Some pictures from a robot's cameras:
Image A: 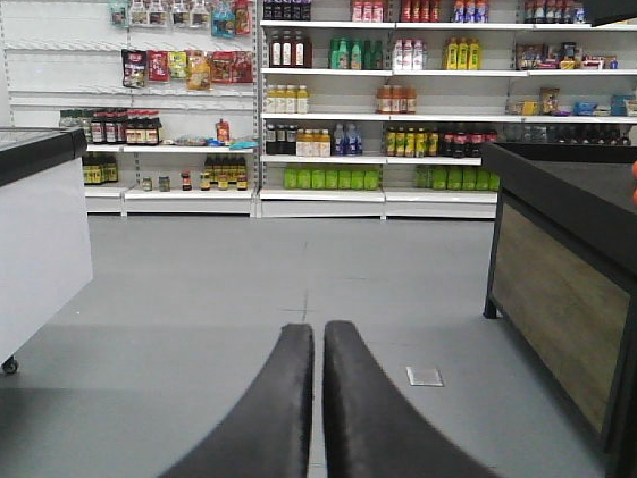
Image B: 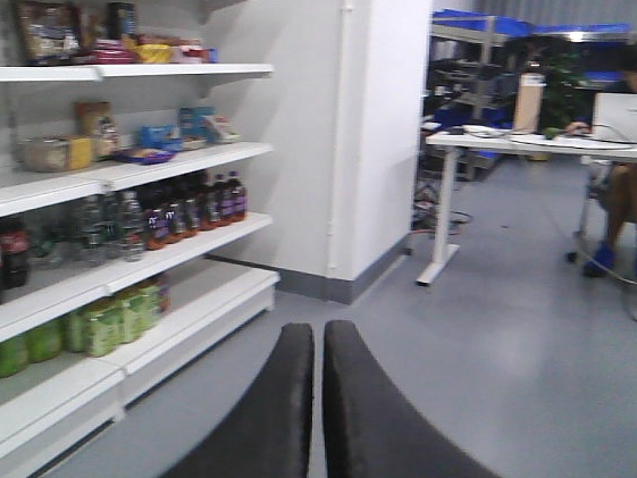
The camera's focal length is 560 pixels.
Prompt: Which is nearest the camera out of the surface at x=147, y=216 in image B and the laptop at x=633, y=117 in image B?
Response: the surface at x=147, y=216 in image B

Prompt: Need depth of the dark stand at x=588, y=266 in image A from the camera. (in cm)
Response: 150 cm

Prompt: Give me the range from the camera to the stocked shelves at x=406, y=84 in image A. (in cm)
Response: 400 cm

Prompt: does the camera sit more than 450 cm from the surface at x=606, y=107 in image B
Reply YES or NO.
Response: NO

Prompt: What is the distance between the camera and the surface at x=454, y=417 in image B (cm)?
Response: 171 cm

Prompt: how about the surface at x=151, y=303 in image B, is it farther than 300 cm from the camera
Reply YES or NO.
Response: NO

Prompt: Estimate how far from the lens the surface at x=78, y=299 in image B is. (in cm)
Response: 144 cm

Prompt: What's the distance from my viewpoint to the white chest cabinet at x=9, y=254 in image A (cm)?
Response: 138 cm

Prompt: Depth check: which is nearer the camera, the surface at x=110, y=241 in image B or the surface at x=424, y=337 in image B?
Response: the surface at x=110, y=241 in image B

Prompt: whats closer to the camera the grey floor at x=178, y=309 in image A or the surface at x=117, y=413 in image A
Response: the surface at x=117, y=413 in image A

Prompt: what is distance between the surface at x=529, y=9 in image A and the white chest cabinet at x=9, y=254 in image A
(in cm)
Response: 357 cm

